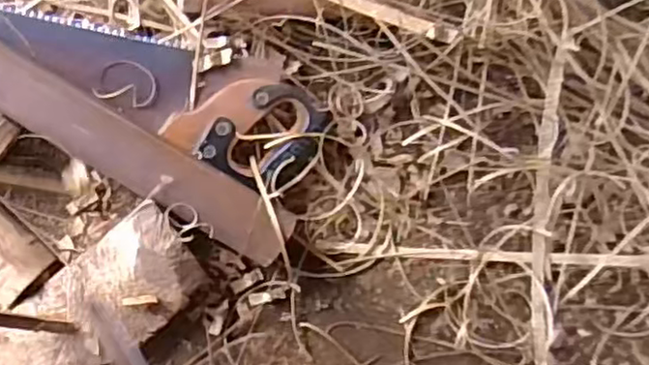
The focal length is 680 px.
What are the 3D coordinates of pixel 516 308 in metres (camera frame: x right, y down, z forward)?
(0.197, 0.134, 0.789)

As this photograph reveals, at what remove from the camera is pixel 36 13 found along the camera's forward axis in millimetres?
661

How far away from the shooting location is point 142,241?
627mm

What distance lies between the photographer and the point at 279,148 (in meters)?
0.71

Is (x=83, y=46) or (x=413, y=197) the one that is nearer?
(x=83, y=46)

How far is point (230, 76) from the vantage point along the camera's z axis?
2.282 feet

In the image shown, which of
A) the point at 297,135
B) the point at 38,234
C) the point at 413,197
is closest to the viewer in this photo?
the point at 38,234

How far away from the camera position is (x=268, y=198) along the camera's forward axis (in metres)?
0.67

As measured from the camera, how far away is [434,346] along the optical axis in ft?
2.50

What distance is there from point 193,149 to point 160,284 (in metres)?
0.14

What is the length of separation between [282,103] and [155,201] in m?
0.19

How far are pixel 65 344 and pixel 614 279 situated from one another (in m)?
0.59

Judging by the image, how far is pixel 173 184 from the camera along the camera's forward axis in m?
0.65

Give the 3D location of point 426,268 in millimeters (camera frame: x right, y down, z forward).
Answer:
(102, 92, 768)

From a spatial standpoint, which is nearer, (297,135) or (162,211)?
(162,211)

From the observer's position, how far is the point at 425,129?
29.66 inches

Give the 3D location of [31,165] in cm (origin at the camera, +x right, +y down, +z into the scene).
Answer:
(-29.7, -1.8, 64.7)

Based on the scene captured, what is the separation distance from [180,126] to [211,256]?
139mm

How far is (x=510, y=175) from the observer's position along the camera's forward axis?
800 millimetres

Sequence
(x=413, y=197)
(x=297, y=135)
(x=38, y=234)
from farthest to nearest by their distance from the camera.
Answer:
(x=413, y=197) → (x=297, y=135) → (x=38, y=234)

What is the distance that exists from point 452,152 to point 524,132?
0.08 metres

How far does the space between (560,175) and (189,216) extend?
1.270 feet

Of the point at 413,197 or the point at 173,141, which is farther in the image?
the point at 413,197
